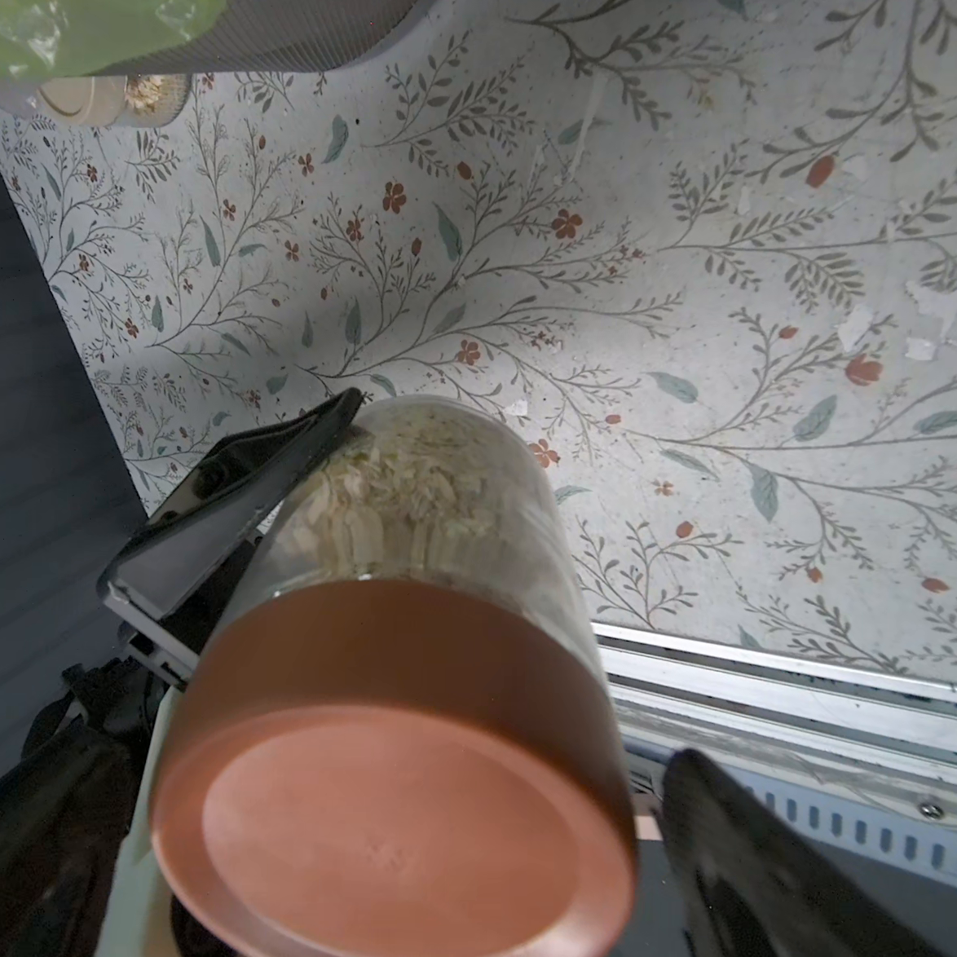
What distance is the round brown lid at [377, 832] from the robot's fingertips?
1.2 centimeters
